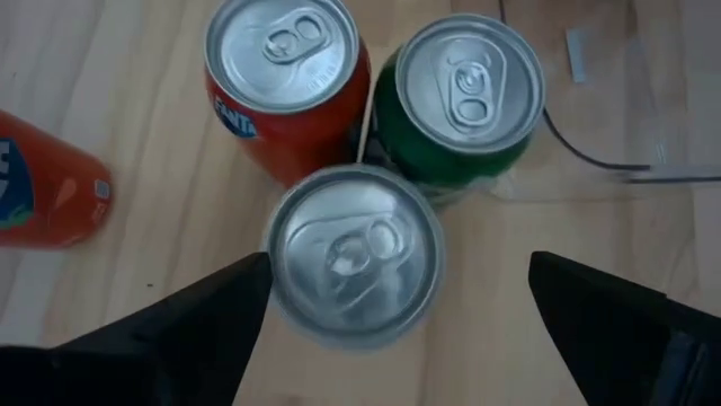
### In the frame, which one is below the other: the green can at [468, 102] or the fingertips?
the fingertips

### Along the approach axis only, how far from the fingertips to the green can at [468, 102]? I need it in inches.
about 1.3in

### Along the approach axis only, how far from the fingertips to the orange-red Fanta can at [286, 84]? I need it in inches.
about 1.4in

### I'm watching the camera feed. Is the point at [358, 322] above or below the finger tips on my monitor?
below

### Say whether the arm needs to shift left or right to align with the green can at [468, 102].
right

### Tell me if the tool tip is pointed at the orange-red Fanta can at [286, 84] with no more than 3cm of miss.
nope

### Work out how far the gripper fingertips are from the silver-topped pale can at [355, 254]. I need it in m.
about 0.015m

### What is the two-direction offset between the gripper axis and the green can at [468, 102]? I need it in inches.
1.0in to the right, 1.8in up

